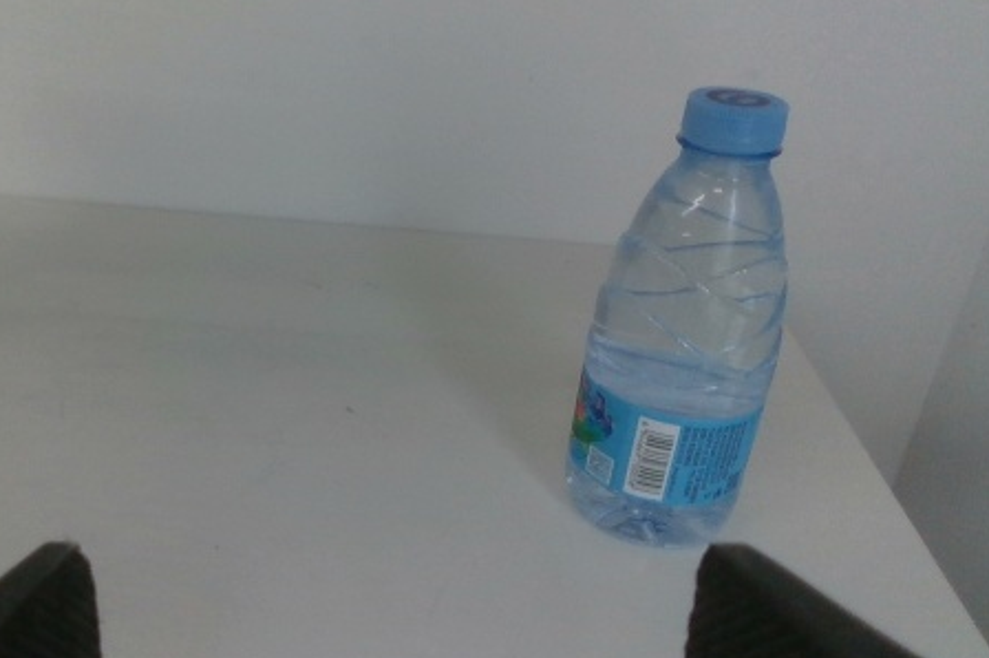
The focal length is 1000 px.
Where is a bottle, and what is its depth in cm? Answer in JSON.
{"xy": [687, 321], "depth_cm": 34.4}
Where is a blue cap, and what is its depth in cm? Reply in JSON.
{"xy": [736, 118], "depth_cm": 31.4}
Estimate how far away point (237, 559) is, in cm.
36.4
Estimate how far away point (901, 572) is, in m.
0.380
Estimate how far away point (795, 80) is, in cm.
59.7
